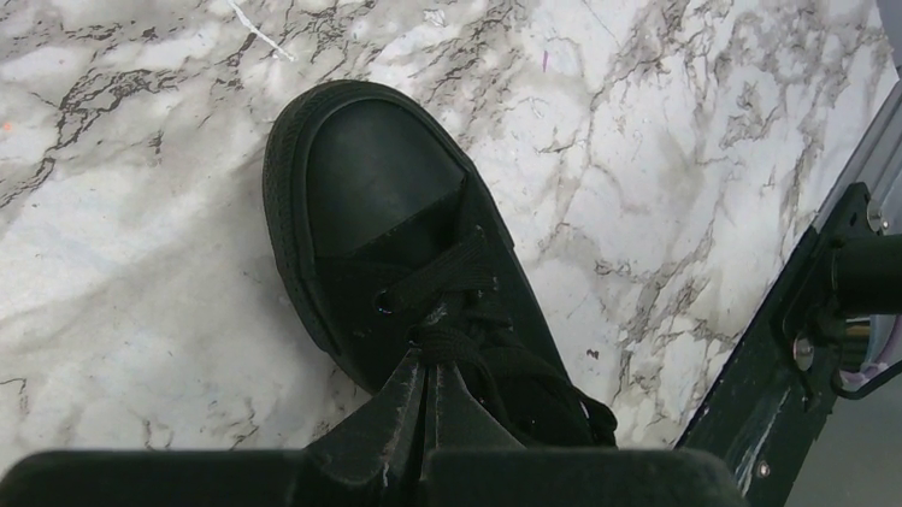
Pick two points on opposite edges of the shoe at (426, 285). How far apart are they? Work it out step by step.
Actual size ≈ 8.4 cm
Edge pixels: (318, 346), (511, 239)
Size in the image = √((511 − 318)² + (346 − 239)²) = 221 px
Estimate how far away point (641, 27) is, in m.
0.312
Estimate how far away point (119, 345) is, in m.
0.166
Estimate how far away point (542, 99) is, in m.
0.267
